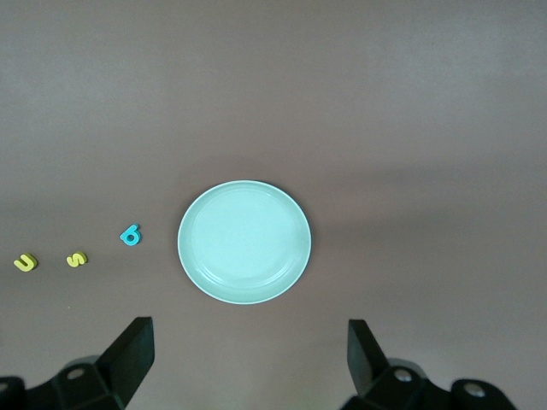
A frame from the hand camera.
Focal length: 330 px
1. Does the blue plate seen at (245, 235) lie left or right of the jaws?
left
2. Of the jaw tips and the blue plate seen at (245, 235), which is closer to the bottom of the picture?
the jaw tips
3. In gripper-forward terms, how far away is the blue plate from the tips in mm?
346 mm
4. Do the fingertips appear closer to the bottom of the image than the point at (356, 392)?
no
